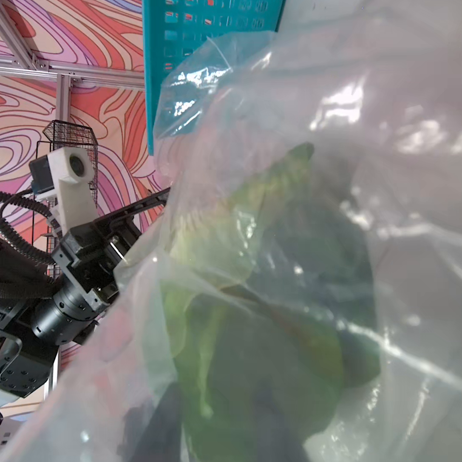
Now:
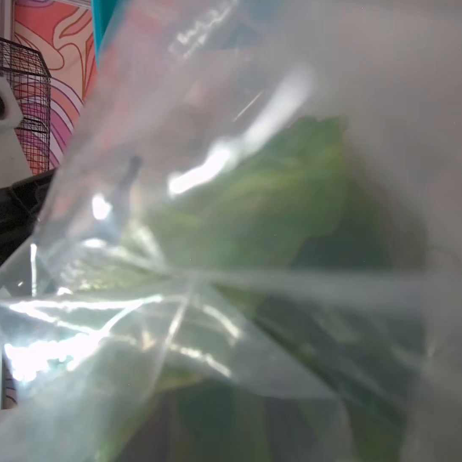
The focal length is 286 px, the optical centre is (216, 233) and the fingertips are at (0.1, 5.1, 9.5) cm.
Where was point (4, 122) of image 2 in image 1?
[84, 178]
